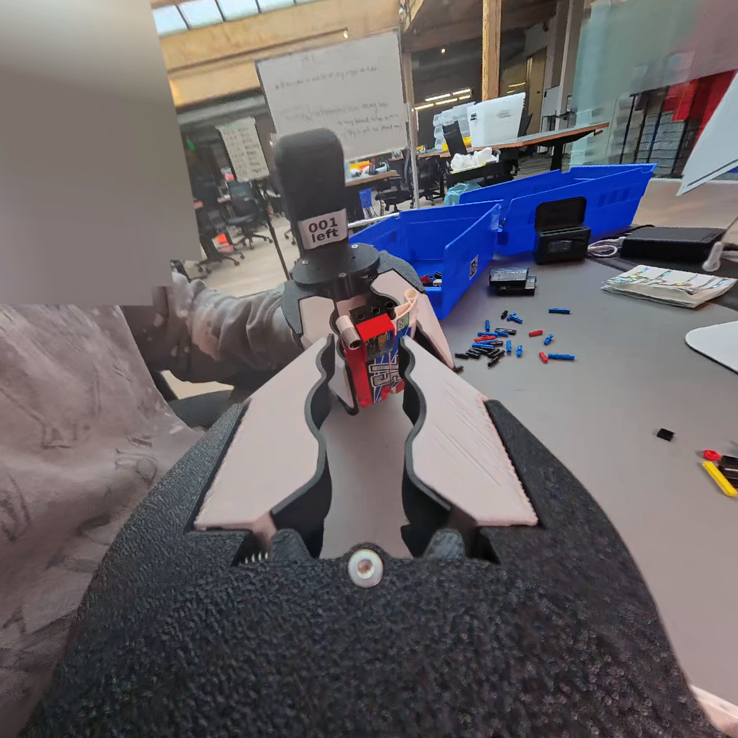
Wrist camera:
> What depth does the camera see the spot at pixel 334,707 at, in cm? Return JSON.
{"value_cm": 3.8}
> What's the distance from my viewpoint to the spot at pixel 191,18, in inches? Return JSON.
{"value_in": 195.0}
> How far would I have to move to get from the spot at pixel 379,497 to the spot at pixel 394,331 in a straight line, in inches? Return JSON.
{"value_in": 5.6}
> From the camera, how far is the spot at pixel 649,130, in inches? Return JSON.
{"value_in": 154.8}
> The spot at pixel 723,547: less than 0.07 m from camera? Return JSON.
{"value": false}
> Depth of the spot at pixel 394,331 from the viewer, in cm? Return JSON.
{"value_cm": 14.8}
